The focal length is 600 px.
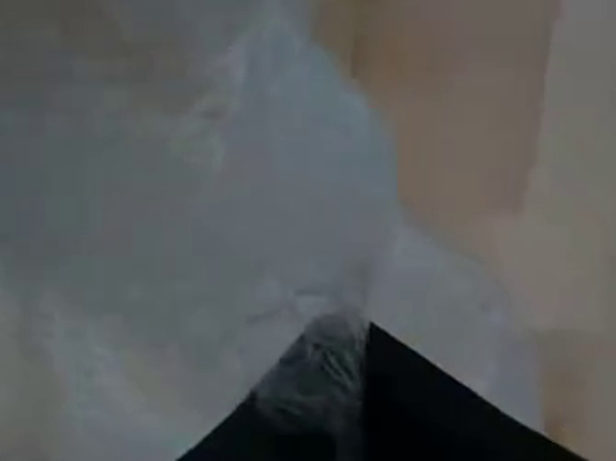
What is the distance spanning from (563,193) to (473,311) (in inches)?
2.77

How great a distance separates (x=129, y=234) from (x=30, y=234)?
0.165 ft

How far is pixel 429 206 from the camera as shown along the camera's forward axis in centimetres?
28.1

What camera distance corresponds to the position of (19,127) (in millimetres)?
276

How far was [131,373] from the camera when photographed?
12.65 inches

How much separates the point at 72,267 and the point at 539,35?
9.68 inches

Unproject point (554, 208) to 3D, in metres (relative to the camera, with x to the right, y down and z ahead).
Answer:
(0.114, -0.010, 0.280)

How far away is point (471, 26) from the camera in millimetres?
254

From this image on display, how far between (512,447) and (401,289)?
240 mm

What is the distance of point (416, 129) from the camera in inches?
10.57

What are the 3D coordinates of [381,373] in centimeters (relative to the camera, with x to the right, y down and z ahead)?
(1.0, 1.9, 8.1)

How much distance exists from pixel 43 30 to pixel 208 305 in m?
0.154

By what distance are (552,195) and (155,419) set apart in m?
0.237

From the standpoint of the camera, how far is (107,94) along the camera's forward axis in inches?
10.64

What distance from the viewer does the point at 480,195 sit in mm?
278

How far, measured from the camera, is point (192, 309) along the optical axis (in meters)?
0.314

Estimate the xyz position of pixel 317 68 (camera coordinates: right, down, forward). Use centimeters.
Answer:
(0.4, -7.1, 26.3)

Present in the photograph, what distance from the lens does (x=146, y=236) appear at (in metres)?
0.299
